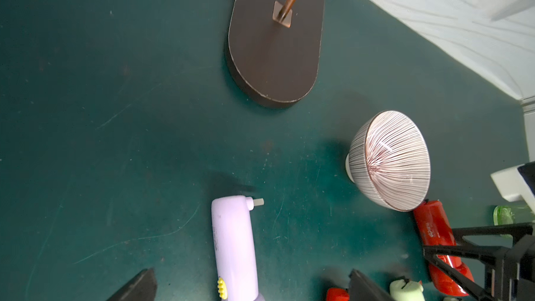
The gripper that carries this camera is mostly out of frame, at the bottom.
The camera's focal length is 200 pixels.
Input: How far forward until the jaws are level with the striped bowl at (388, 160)?
Options: 33 cm | 19 cm | 59 cm | 11 cm
Output: 19 cm
Input: Based on this wrist cam shot, is the striped bowl left of where the TCP is now?
Options: No | Yes
Output: No
